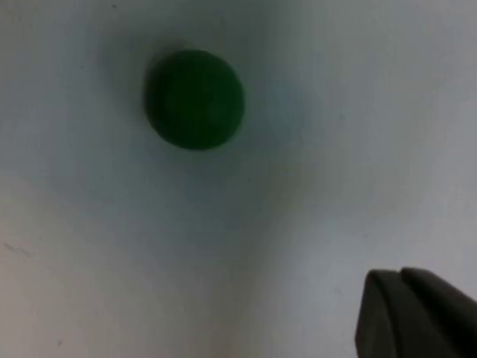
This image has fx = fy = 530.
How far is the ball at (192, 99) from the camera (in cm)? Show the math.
Physical size ≈ 4.6 cm
Edges: (143, 99), (244, 99)
Apparent size = 244 − 143 = 101 px
Distance = focal length × physical size ÷ apparent size = 530 × 4.6 ÷ 101 = 24.1 cm
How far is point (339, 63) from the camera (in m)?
0.252
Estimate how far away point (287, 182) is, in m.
0.257
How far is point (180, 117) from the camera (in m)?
0.230
